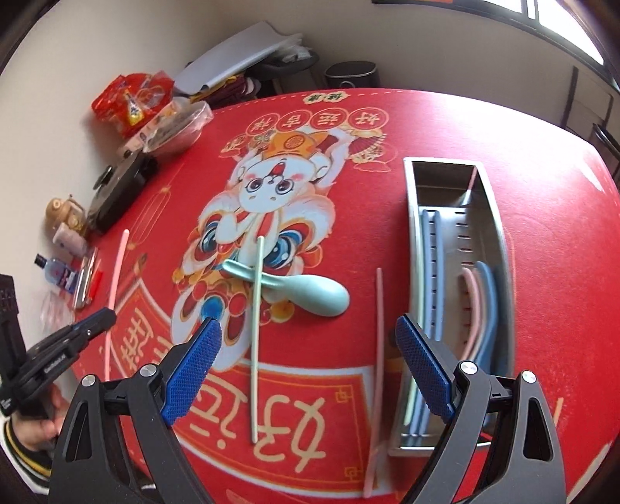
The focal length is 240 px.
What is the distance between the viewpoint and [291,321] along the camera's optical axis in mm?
232

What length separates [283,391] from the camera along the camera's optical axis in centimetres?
20.0

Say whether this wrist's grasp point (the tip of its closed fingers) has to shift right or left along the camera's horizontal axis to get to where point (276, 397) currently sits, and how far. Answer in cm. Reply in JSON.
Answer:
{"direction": "left", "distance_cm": 2.8}

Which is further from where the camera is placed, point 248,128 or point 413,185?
point 248,128

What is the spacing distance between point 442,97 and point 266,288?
19.10 inches

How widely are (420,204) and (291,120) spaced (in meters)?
0.307

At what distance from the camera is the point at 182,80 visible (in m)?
0.663

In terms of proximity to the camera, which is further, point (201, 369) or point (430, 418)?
point (430, 418)

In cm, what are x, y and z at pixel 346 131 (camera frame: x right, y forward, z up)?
(6.6, 35.1, 20.7)

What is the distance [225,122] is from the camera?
510 millimetres

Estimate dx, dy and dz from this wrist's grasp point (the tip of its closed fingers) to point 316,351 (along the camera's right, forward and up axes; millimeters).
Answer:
(9, 82, -50)

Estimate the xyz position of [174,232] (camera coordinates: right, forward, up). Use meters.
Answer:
(-0.219, 0.355, 0.042)

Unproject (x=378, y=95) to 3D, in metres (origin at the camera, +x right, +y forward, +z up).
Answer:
(0.148, 0.388, 0.329)

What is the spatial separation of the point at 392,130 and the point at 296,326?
320 millimetres

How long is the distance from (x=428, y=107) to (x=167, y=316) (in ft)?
1.806

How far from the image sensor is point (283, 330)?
0.755ft

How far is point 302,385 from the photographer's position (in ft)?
0.653

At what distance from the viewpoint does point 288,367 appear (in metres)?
0.211

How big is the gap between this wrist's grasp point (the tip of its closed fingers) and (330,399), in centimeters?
10.9

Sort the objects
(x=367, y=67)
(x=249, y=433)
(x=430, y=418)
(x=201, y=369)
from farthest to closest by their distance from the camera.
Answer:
1. (x=367, y=67)
2. (x=249, y=433)
3. (x=430, y=418)
4. (x=201, y=369)

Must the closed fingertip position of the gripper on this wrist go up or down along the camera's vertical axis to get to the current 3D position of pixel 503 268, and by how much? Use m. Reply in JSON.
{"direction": "up", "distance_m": 0.028}

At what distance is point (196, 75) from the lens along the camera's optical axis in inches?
26.26

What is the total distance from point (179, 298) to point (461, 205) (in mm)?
375

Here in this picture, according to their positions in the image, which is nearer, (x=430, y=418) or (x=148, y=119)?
(x=430, y=418)

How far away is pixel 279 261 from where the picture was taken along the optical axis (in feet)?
0.883

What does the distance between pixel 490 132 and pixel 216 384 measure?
540mm

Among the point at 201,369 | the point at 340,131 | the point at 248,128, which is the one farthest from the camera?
the point at 248,128
